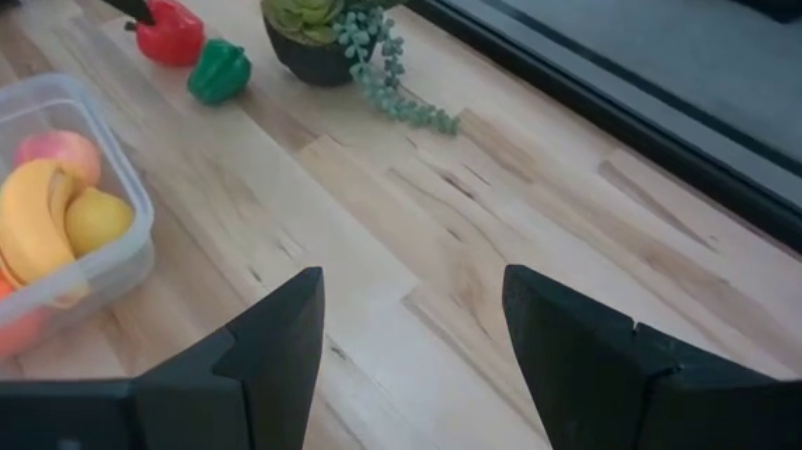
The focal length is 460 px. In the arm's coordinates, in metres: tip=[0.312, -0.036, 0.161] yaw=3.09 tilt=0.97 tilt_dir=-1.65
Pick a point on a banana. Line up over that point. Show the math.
Banana: at (31, 248)
Spot straight below the gripper: (374, 419)
Error right in the image ≈ -0.195 m
Error up in the image ≈ 0.077 m
Image right, in the arm's axes = (cos(yaw), sin(yaw)) = (cos(3.09), sin(3.09)) = (-0.999, 0.052)
Image up, in the arm's axes = (-sin(yaw), cos(yaw)) = (-0.052, -0.999)
Move = error right · image right + error up · image up = -0.195 · (-0.999, 0.052) + 0.077 · (-0.052, -0.999) = (0.191, -0.087) m
Target = tip + move = (0.312, -0.036) + (0.191, -0.087) = (0.503, -0.123) m
Distance to move = √(0.191² + (-0.087)²) = 0.210 m
Lined up already (within 0.02 m)? 0.210 ≥ 0.02, so no
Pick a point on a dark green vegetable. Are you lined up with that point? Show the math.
Dark green vegetable: at (222, 73)
Spot straight below the gripper: (374, 419)
Error right in the image ≈ -0.128 m
Error up in the image ≈ 0.257 m
Image right, in the arm's axes = (cos(yaw), sin(yaw)) = (cos(3.09), sin(3.09)) = (-0.999, 0.052)
Image up, in the arm's axes = (-sin(yaw), cos(yaw)) = (-0.052, -0.999)
Move = error right · image right + error up · image up = -0.128 · (-0.999, 0.052) + 0.257 · (-0.052, -0.999) = (0.115, -0.263) m
Target = tip + move = (0.312, -0.036) + (0.115, -0.263) = (0.427, -0.299) m
Distance to move = √(0.115² + (-0.263)²) = 0.287 m
Lined up (within 0.02 m)? 0.287 ≥ 0.02, so no
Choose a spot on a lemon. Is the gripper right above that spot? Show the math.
Lemon: at (100, 213)
Spot straight below the gripper: (374, 419)
Error right in the image ≈ -0.174 m
Error up in the image ≈ 0.109 m
Image right, in the arm's axes = (cos(yaw), sin(yaw)) = (cos(3.09), sin(3.09)) = (-0.999, 0.052)
Image up, in the arm's axes = (-sin(yaw), cos(yaw)) = (-0.052, -0.999)
Move = error right · image right + error up · image up = -0.174 · (-0.999, 0.052) + 0.109 · (-0.052, -0.999) = (0.168, -0.118) m
Target = tip + move = (0.312, -0.036) + (0.168, -0.118) = (0.480, -0.154) m
Distance to move = √(0.168² + (-0.118)²) = 0.205 m
Lined up (within 0.02 m)? 0.205 ≥ 0.02, so no
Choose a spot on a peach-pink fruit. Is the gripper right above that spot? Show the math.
Peach-pink fruit: at (59, 145)
Spot straight below the gripper: (374, 419)
Error right in the image ≈ -0.219 m
Error up in the image ≈ 0.163 m
Image right, in the arm's axes = (cos(yaw), sin(yaw)) = (cos(3.09), sin(3.09)) = (-0.999, 0.052)
Image up, in the arm's axes = (-sin(yaw), cos(yaw)) = (-0.052, -0.999)
Move = error right · image right + error up · image up = -0.219 · (-0.999, 0.052) + 0.163 · (-0.052, -0.999) = (0.210, -0.174) m
Target = tip + move = (0.312, -0.036) + (0.210, -0.174) = (0.522, -0.210) m
Distance to move = √(0.210² + (-0.174)²) = 0.273 m
Lined up (within 0.02 m)? 0.273 ≥ 0.02, so no
